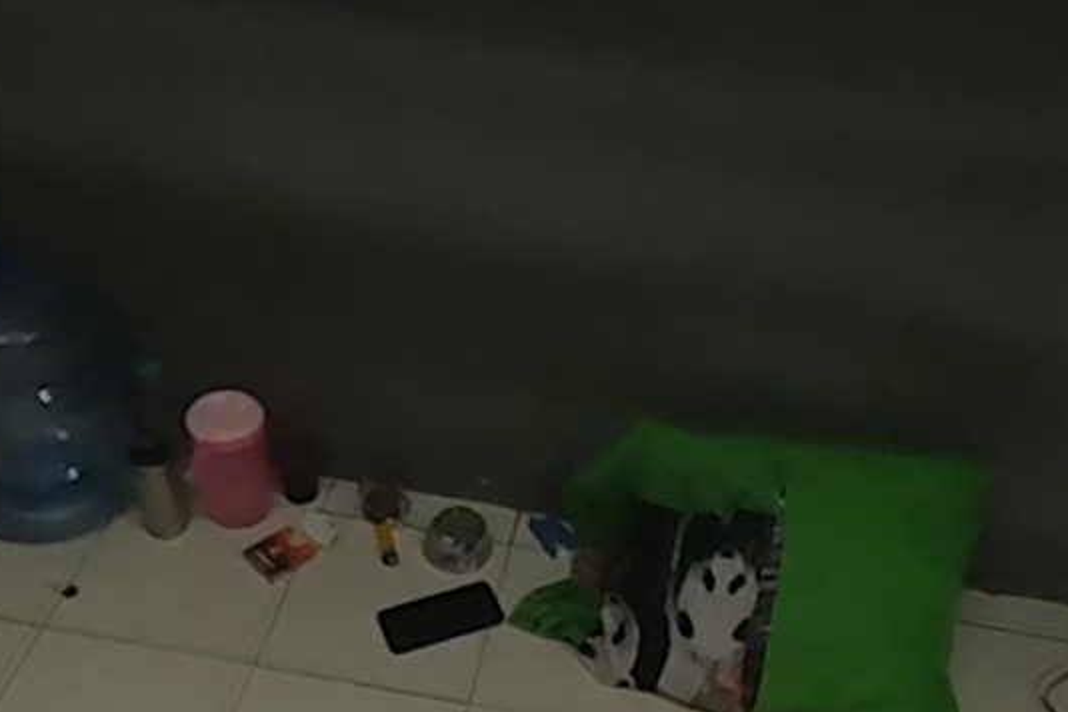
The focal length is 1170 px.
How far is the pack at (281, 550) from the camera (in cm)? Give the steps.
Opposite edges: (253, 570), (312, 536)
Physical size: about 10.1 cm
Size in the image = sqrt((312 - 253)^2 + (570 - 536)^2) = 68 px
Depth = focal length * physical size / size in the image = 1170 * 10.1 / 68 = 173.8 cm
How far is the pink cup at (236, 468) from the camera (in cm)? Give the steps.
Opposite edges: (218, 390), (239, 530)
Physical size: about 21.1 cm
Size in the image = sqrt((239 - 218)^2 + (530 - 390)^2) = 142 px
Depth = focal length * physical size / size in the image = 1170 * 21.1 / 142 = 173.9 cm
